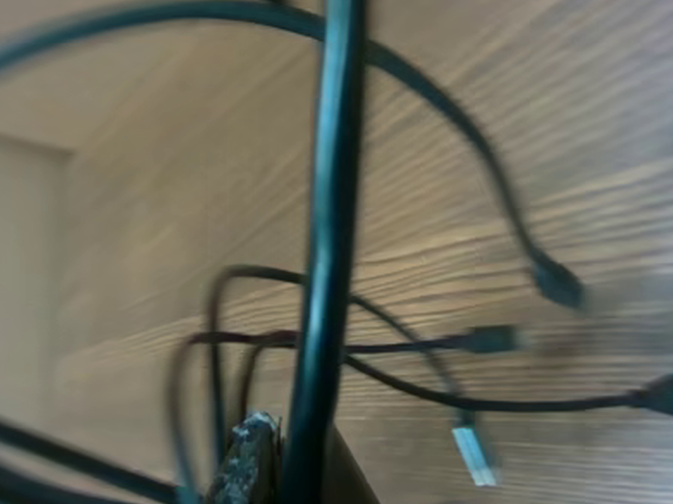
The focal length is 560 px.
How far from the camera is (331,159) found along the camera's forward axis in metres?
0.071

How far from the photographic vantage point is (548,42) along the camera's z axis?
12.87 inches

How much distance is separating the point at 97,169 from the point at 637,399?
851mm

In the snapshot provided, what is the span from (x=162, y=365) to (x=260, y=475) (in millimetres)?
609

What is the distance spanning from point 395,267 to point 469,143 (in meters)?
0.097

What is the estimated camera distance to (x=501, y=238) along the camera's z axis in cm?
33.6

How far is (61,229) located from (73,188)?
80 mm

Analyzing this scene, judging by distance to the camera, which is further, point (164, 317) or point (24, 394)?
point (24, 394)

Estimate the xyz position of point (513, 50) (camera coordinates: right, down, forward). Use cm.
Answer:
(10.8, -12.3, 34.4)

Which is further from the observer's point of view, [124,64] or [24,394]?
[24,394]

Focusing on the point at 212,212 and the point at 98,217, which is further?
the point at 98,217

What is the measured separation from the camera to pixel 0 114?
87.1 centimetres

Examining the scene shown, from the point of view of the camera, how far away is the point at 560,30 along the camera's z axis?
0.322 m

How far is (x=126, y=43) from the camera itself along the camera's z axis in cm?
72.8

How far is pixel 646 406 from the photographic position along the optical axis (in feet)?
0.889

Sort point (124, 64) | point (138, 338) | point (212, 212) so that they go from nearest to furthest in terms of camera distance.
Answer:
point (212, 212) → point (138, 338) → point (124, 64)

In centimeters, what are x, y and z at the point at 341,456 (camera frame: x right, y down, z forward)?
(0.1, 2.9, 7.9)

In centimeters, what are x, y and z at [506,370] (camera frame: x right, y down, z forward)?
(9.6, 6.7, 32.4)

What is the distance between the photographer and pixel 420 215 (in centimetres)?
38.3

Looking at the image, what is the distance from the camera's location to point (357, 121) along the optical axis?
0.071 m

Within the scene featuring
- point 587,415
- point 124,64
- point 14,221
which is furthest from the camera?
point 14,221

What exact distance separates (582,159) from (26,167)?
0.982 meters

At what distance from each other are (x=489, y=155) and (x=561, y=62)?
0.065 meters
